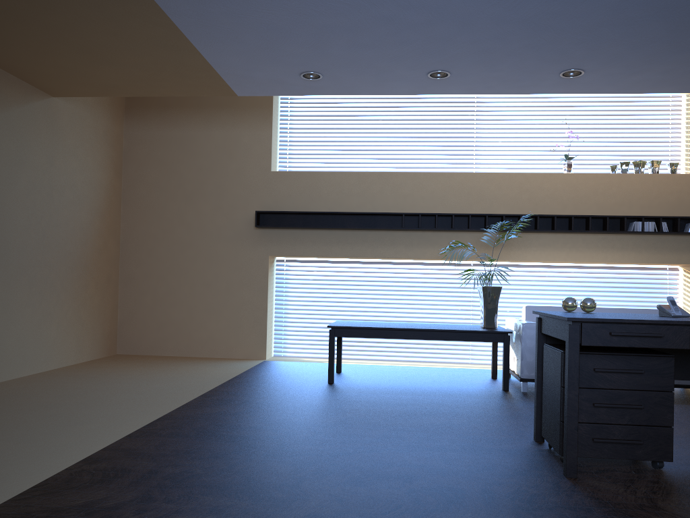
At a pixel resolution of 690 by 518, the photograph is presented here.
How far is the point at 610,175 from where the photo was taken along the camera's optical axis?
7624 millimetres

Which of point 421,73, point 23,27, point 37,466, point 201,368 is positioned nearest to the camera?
point 37,466

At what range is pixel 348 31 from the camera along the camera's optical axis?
4688 mm

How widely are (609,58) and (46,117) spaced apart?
223 inches

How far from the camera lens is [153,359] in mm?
7793

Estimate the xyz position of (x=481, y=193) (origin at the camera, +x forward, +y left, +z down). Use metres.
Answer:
(7.78, -1.78, -1.05)

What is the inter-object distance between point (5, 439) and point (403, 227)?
16.8ft

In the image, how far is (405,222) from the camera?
309 inches

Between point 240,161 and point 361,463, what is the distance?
5.52m

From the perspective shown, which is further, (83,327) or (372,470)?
(83,327)

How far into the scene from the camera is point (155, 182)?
8214 millimetres

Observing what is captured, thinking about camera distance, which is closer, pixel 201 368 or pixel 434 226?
pixel 201 368

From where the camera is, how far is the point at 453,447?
3883mm

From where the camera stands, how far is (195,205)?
8.15 m

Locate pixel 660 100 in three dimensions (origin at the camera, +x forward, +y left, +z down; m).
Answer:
(7.91, -4.18, -2.30)

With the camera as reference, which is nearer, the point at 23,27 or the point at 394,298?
the point at 23,27

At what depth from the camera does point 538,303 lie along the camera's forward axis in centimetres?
802

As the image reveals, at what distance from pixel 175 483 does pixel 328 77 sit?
406 cm

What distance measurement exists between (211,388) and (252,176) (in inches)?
131

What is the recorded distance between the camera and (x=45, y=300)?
655cm

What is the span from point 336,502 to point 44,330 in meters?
4.94

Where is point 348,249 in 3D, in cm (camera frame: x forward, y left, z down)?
(793, -5, -33)

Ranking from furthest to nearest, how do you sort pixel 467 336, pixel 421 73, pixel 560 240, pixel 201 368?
pixel 560 240 → pixel 201 368 → pixel 467 336 → pixel 421 73
